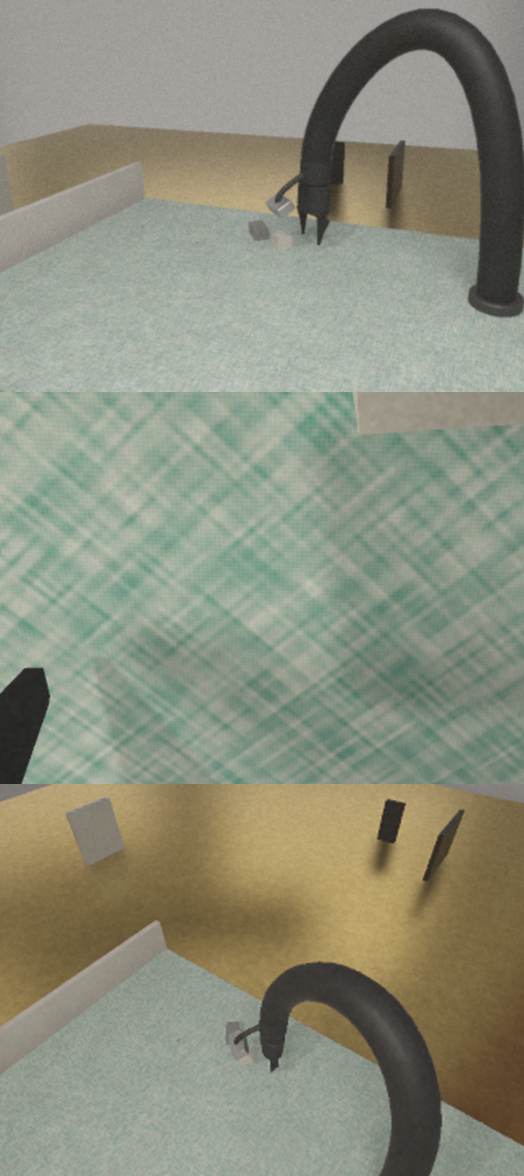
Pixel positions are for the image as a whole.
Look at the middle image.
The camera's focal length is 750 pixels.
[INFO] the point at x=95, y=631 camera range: 11.8 cm
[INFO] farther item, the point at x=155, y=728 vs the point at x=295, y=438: the point at x=155, y=728
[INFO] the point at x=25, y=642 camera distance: 12.0 cm
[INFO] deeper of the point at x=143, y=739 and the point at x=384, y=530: the point at x=143, y=739
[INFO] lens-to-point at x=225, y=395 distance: 9.5 cm
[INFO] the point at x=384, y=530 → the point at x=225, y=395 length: 2.9 cm
